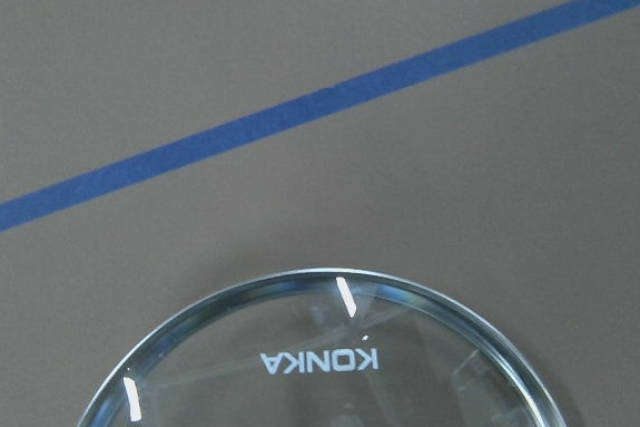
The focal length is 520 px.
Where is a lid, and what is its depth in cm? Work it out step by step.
Location: (320, 396)
Endpoints: (96, 396), (548, 396)
Apparent size = 548 − 96 = 452 px
Actual size ≈ 16.1 cm
Distance = focal length × actual size ÷ apparent size = 520 × 16.1 ÷ 452 = 18.5 cm
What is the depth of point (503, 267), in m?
0.189
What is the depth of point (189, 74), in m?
0.196
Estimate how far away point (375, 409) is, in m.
0.185
